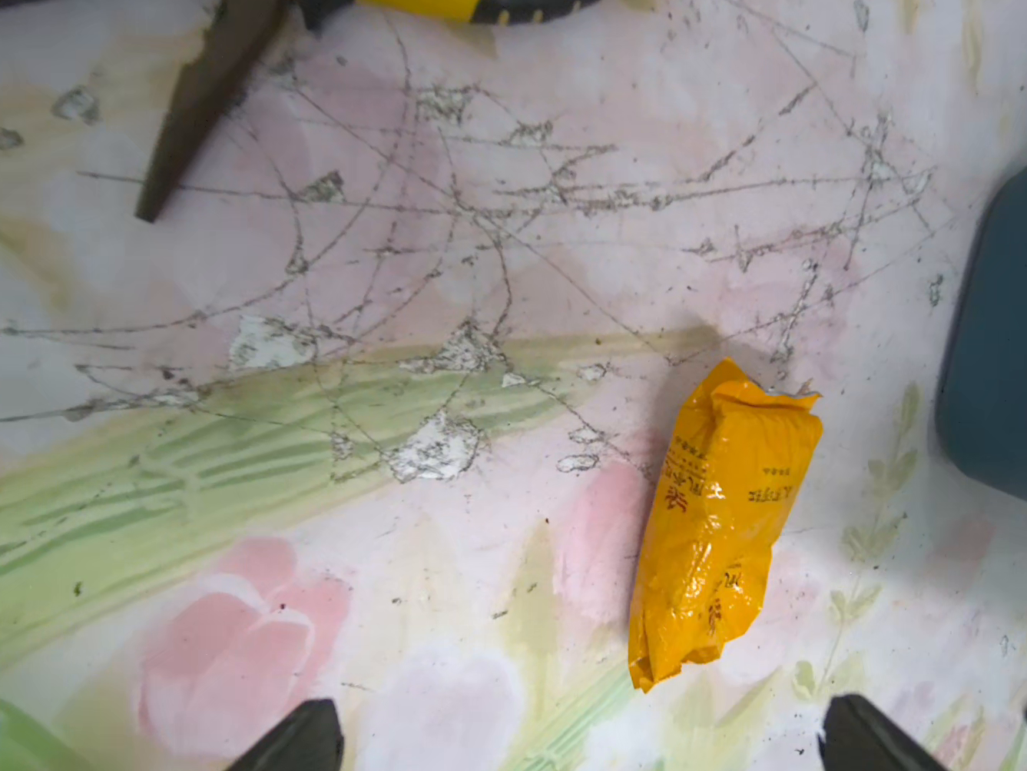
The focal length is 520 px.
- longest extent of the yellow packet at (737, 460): 10.3 cm
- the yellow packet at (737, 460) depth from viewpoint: 16.6 cm
